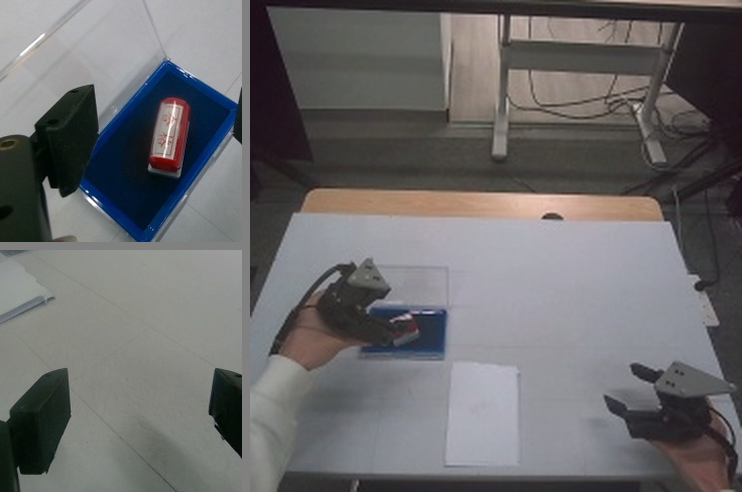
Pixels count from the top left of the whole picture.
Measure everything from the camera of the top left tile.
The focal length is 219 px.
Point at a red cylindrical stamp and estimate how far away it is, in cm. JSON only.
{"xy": [168, 137], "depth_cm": 14.5}
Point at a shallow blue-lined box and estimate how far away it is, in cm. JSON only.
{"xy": [125, 176], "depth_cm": 16.9}
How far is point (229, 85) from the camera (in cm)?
20.5
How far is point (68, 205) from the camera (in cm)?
17.7
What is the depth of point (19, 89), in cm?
21.6
